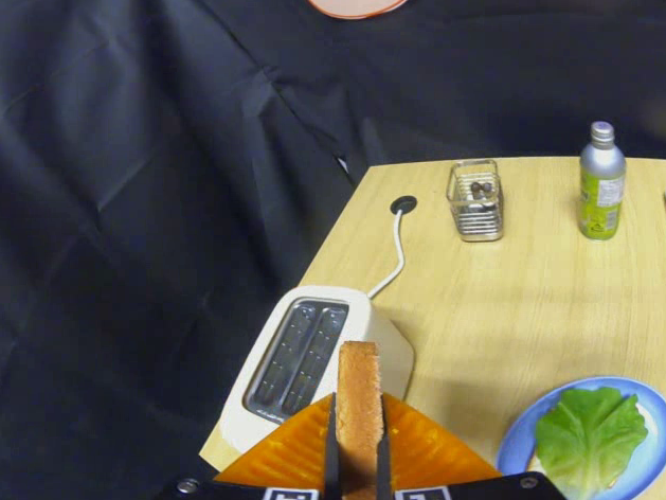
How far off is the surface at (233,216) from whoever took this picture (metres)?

0.985 metres

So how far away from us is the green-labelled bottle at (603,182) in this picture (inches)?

12.8 inches

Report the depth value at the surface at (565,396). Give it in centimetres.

27.9 centimetres

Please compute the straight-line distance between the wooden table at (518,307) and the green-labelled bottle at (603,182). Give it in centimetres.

22.3 centimetres

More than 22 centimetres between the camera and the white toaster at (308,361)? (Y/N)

Y

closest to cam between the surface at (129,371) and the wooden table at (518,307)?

the wooden table at (518,307)

